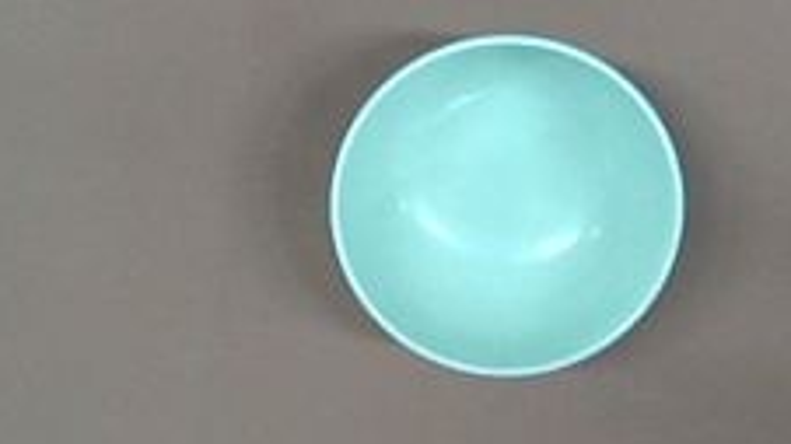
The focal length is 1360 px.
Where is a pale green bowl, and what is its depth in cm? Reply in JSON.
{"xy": [509, 201], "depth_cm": 57.3}
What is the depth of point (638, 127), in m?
0.538
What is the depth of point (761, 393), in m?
0.594
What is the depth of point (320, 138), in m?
0.572
